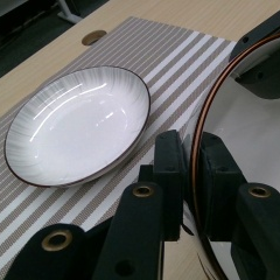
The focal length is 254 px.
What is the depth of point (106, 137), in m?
0.30
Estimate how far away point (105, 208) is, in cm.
25.6
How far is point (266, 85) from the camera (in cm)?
11.2
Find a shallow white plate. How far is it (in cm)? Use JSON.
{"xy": [76, 131], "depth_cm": 32.0}
